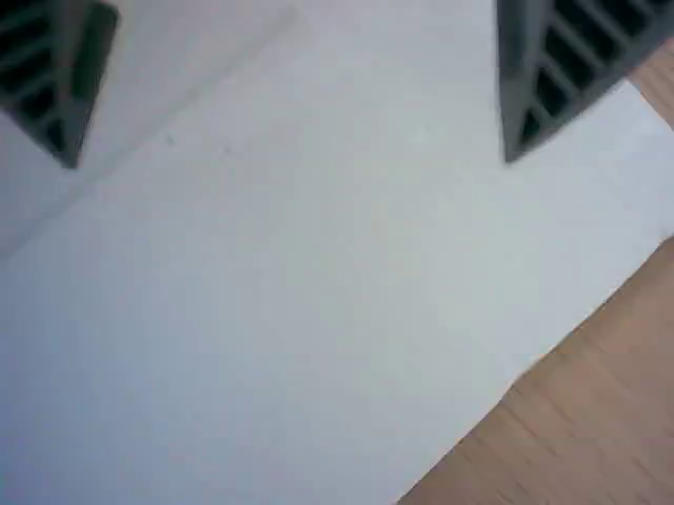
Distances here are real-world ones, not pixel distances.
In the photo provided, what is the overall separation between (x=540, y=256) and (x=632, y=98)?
0.296 ft

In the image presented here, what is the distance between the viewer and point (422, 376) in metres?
0.238

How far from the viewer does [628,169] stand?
234 millimetres

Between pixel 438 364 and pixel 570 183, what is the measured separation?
0.363 feet

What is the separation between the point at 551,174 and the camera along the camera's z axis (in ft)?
0.775

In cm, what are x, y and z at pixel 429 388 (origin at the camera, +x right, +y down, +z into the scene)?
(4.6, 6.8, 23.7)

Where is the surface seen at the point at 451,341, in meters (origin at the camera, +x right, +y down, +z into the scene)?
(0.057, 0.044, 0.238)

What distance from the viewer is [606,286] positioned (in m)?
0.234

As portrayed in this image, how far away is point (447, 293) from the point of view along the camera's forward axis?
0.239 m

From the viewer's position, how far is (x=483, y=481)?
0.774ft

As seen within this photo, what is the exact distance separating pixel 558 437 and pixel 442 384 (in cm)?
6.2

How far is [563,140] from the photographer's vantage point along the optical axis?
0.775 ft

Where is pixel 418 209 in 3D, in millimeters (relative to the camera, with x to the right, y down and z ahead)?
(41, -22, 240)

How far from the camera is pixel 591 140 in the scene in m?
0.235

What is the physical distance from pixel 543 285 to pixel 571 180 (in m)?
0.054

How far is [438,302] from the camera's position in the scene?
23.9cm

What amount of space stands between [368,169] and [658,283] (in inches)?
6.08
